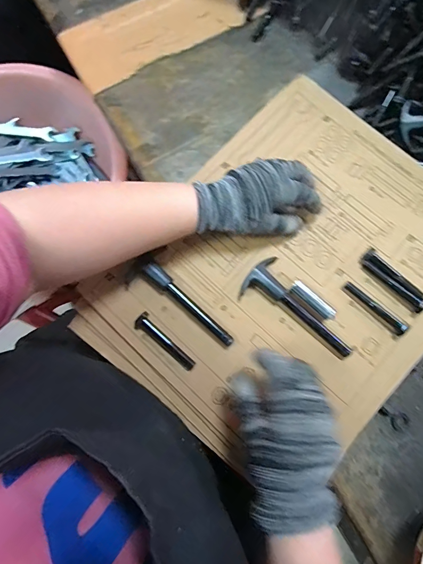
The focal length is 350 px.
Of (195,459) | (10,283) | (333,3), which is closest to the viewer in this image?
(10,283)

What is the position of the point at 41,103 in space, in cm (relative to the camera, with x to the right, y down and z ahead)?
(-28.5, -29.9, 58.2)

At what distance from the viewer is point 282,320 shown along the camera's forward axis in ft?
1.226

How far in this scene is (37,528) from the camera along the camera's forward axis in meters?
0.164

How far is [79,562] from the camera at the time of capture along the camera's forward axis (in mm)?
171

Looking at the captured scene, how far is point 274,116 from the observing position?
42.0 cm

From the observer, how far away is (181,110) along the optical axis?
17.73 inches

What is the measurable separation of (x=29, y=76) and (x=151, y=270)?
0.414 m

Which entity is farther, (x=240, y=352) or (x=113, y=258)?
(x=240, y=352)

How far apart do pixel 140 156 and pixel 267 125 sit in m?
0.159

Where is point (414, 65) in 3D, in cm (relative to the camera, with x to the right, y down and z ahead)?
(24.0, -25.5, 41.0)

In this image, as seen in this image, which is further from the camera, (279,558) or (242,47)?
(242,47)

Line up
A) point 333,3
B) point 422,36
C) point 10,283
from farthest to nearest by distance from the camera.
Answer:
1. point 333,3
2. point 422,36
3. point 10,283

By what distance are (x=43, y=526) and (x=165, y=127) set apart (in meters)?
0.419

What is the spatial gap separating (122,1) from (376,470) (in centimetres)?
67.4

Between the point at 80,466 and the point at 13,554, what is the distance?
0.051 metres

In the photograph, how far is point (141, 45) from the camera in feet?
1.520

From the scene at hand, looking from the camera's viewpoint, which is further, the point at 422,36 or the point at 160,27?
the point at 160,27

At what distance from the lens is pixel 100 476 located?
203 mm

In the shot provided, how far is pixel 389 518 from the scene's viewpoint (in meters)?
0.350

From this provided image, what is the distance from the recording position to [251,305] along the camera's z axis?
375 millimetres

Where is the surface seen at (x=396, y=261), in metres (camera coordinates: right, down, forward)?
(0.204, -0.023, 0.384)

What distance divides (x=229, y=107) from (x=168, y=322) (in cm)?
29.2
